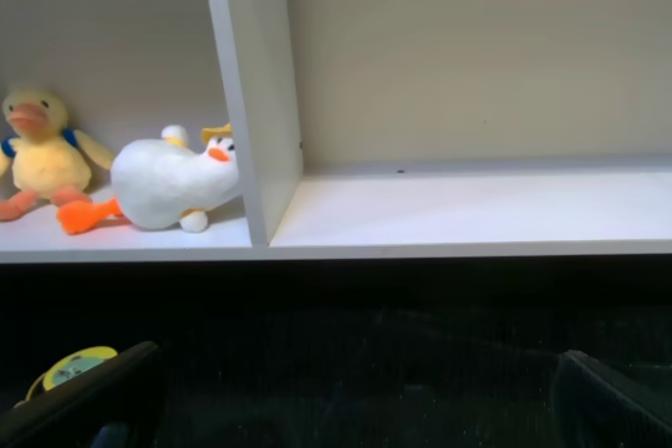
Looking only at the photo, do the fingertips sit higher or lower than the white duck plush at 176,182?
Lower
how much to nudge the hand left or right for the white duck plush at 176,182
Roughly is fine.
Left: 163 mm
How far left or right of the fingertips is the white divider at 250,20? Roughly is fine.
Left: 99 mm
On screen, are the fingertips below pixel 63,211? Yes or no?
Yes
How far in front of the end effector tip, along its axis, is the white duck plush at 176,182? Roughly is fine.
214 mm
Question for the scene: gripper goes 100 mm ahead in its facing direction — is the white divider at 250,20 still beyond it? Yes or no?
Yes
